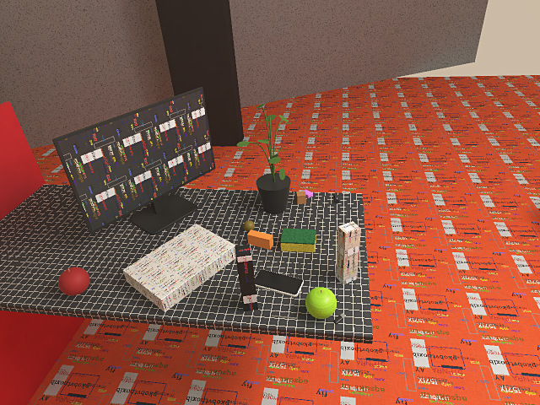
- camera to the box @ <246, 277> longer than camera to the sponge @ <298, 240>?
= No.
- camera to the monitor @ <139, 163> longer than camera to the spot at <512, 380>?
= No.
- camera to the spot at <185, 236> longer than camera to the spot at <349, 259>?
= Yes.
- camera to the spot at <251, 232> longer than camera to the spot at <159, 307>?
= Yes.
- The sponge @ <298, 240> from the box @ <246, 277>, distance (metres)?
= 0.30
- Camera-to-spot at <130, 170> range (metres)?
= 1.31
